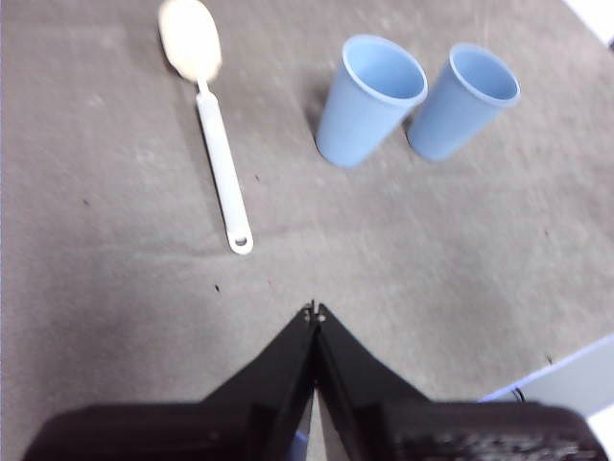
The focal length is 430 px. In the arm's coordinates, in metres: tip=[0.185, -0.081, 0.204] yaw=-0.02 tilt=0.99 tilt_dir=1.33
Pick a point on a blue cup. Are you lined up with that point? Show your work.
Blue cup: at (459, 112)
Going straight down, the gripper lands at: (219, 434)
Gap right in the picture ≈ 0.189 m
Gap up in the picture ≈ 0.287 m
Picture right, in the arm's axes = (cos(yaw), sin(yaw)) = (cos(-0.02), sin(-0.02)) = (1.000, -0.020)
Picture up, in the arm's axes = (-sin(yaw), cos(yaw)) = (0.020, 1.000)
Move = gap right × picture right + gap up × picture up = 0.189 × (1.000, -0.020) + 0.287 × (0.020, 1.000) = (0.195, 0.283) m
New position = tip + move = (0.185, -0.081) + (0.195, 0.283) = (0.380, 0.202) m
Distance to move = √(0.195² + 0.283²) = 0.344 m
Lined up (within 0.02 m)? 0.344 ≥ 0.02, so no
